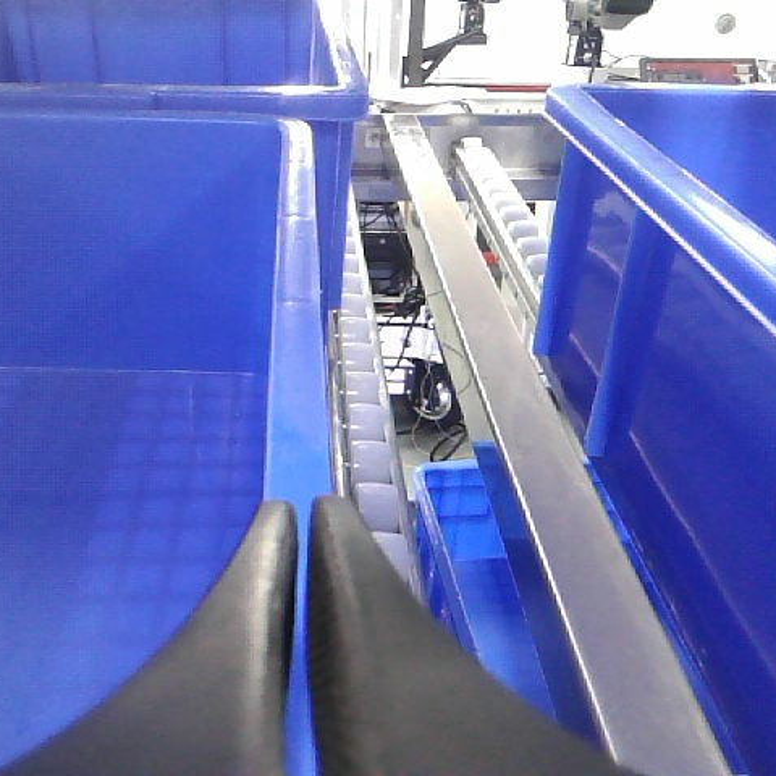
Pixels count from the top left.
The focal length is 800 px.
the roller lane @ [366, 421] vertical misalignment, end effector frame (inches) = down 5.7
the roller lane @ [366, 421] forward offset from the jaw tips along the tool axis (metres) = 0.331
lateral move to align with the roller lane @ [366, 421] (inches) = right 1.6
